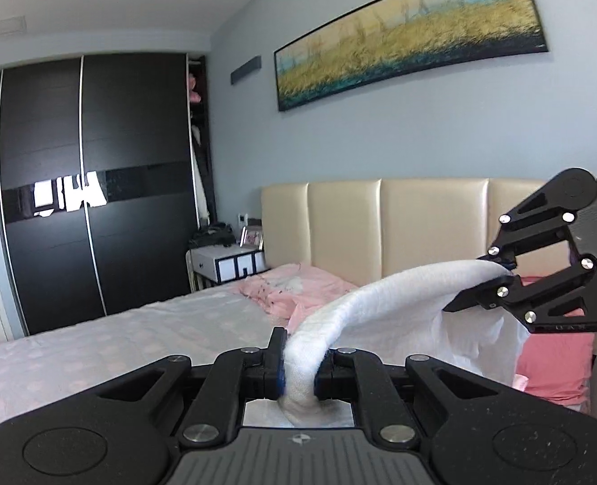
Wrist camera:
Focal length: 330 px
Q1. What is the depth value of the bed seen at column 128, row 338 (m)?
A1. approximately 1.236 m

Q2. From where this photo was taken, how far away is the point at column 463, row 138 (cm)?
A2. approximately 109.3 cm

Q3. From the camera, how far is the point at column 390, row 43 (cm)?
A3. approximately 121.6 cm

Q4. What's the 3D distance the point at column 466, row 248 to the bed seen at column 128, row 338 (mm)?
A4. approximately 1369 mm

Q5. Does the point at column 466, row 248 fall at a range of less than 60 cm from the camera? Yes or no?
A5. no

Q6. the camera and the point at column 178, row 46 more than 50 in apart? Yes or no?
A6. yes

